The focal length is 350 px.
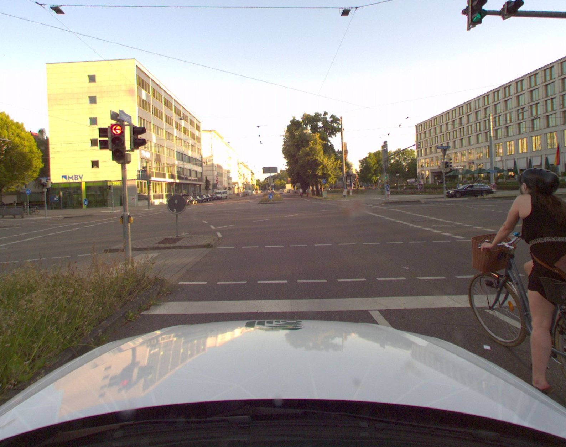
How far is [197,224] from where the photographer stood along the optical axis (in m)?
17.1

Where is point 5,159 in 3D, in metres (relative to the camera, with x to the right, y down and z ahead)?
(-37.73, -8.48, 44.70)

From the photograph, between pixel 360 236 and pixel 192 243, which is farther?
pixel 360 236

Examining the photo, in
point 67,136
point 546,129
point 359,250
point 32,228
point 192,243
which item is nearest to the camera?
point 359,250

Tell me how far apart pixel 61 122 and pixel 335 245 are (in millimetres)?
56889

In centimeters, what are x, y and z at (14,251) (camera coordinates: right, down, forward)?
(-918, 93, 1157)

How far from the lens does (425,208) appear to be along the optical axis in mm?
21060

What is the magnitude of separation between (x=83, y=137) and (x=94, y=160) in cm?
400

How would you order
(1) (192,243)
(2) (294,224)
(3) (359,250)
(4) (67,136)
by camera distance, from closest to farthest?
(3) (359,250) < (1) (192,243) < (2) (294,224) < (4) (67,136)

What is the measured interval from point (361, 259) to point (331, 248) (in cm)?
154

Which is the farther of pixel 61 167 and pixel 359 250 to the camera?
pixel 61 167

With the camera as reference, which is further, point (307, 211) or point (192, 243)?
point (307, 211)

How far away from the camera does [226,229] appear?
14353 millimetres

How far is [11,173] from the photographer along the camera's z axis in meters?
46.6

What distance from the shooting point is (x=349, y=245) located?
32.5 feet

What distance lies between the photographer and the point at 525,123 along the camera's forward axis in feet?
239

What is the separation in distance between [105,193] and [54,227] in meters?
31.9

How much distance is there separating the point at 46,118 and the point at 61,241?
49.5 meters

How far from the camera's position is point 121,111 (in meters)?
7.25

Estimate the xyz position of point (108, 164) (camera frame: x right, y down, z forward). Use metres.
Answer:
(-27.10, -8.96, 51.75)

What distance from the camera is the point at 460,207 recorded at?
21.0 metres

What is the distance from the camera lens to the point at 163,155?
64.7m

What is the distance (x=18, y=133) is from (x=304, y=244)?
54.7m
